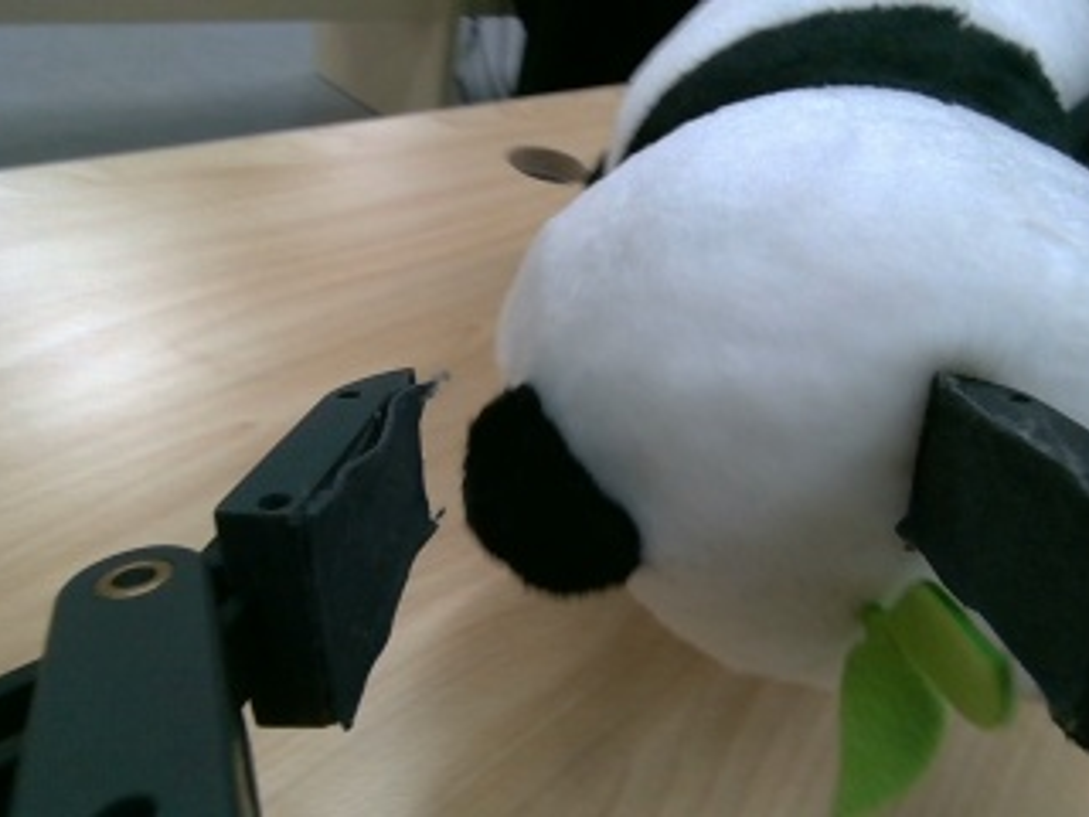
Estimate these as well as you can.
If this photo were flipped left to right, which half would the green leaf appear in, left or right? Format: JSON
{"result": "left"}
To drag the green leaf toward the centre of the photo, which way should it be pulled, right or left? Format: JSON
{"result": "left"}
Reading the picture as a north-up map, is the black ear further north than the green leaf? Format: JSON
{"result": "yes"}
